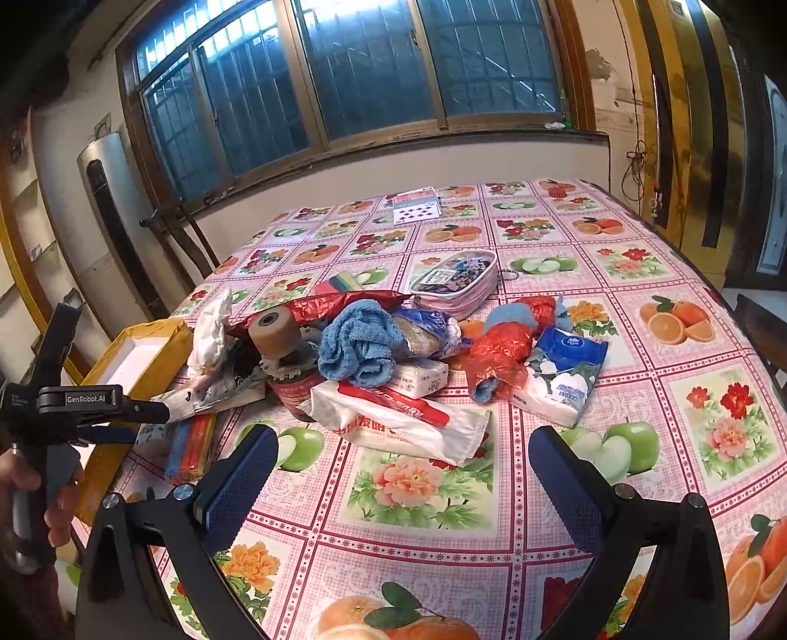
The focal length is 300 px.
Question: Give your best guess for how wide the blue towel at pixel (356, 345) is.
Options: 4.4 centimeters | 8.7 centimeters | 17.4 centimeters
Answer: 4.4 centimeters

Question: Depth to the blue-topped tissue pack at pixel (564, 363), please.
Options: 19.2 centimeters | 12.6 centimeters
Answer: 19.2 centimeters

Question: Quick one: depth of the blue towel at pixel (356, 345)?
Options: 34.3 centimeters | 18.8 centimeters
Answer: 18.8 centimeters

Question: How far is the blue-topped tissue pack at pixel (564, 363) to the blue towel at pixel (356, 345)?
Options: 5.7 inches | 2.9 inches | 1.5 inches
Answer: 5.7 inches

